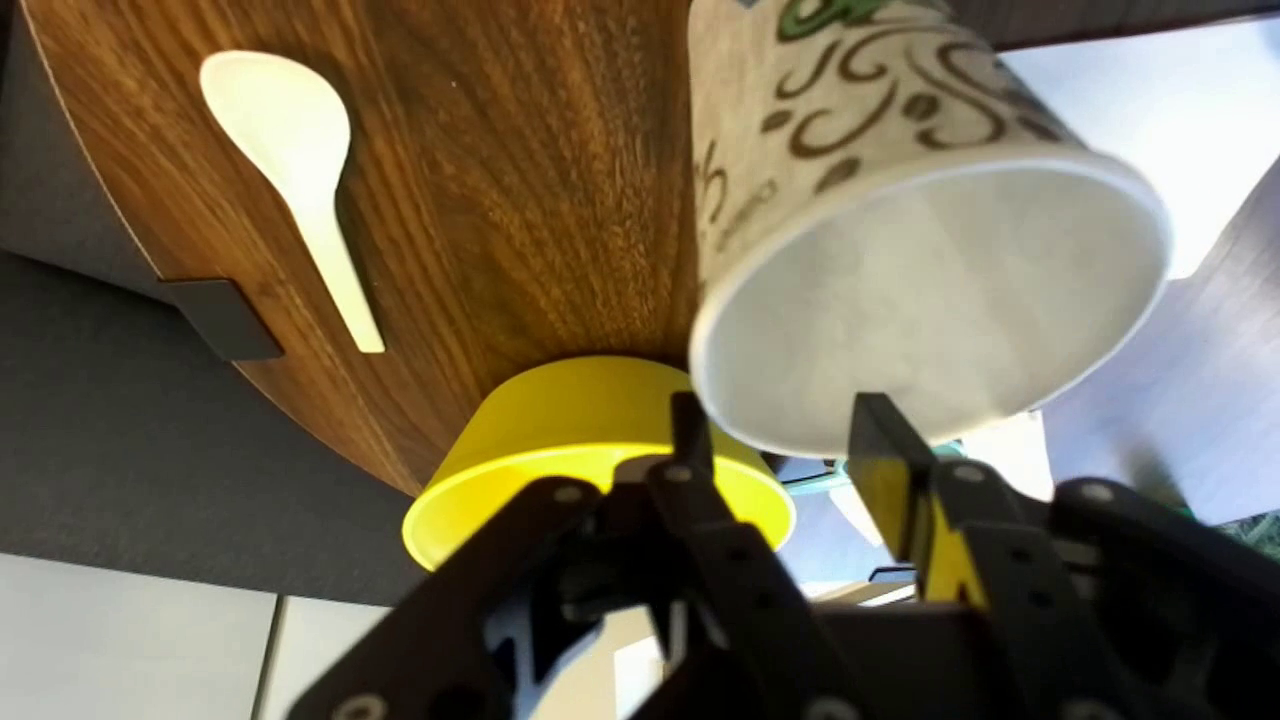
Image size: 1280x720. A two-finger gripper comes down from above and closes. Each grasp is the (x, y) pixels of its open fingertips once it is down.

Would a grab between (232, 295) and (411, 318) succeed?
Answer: No

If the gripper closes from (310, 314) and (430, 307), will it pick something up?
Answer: No

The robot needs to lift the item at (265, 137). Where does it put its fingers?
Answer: [[272, 219], [379, 212]]

